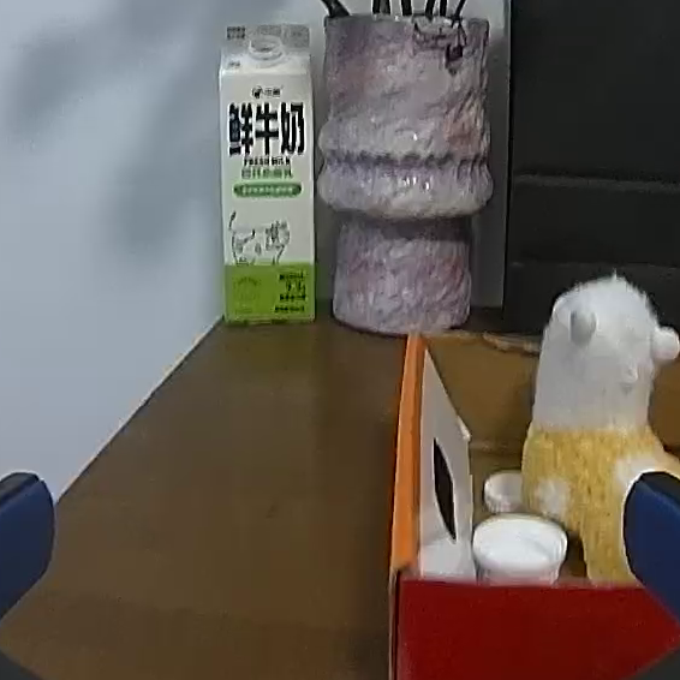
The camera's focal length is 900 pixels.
1. Need the closer of the plush alpaca and the vase to the camera.
[1] the plush alpaca
[2] the vase
1
2. The milk carton length?
[1] 23.4 centimeters
[2] 50.7 centimeters
1
3. wondering how long the vase is
[1] 23.9 centimeters
[2] 15.5 centimeters
1
4. Find the true width of the milk carton.
[1] 6.9 centimeters
[2] 20.1 centimeters
[3] 14.1 centimeters
[4] 9.9 centimeters
1
5. narrower than 20 centimeters, the vase?
[1] No
[2] Yes
2
6. Using depth, how far is the vase @ x=404, y=135 from the milk carton @ x=263, y=59?
[1] 26.1 centimeters
[2] 13.0 centimeters
[3] 18.4 centimeters
2
